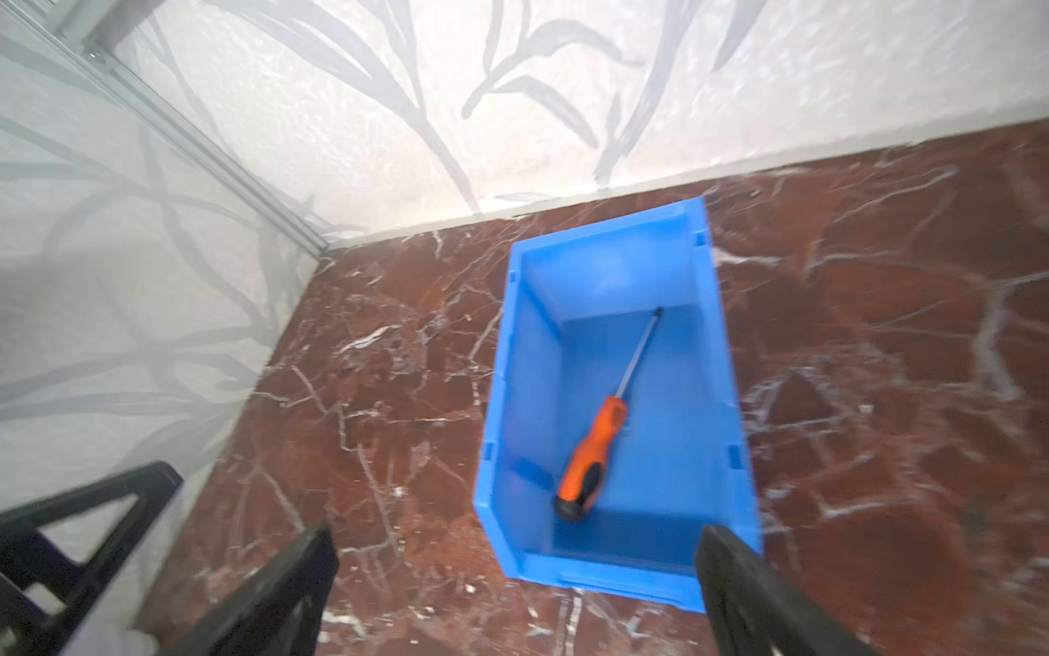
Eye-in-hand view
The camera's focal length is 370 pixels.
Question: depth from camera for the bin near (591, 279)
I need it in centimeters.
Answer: about 34.0 centimeters

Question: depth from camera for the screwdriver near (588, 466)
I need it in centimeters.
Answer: about 29.8 centimeters

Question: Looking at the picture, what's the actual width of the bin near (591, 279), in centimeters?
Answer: about 15.4 centimeters

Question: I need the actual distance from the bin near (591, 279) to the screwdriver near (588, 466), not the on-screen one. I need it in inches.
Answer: about 6.0 inches

